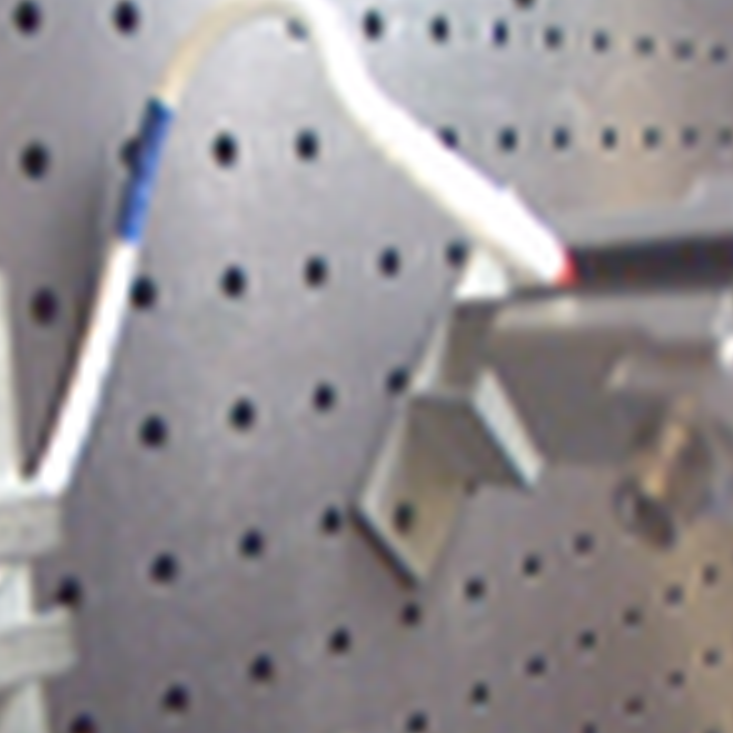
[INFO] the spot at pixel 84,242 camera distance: 9.1 in
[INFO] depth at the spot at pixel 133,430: 9.5 in
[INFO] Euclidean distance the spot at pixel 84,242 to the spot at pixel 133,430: 1.4 in
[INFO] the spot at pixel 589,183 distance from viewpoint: 13.3 in
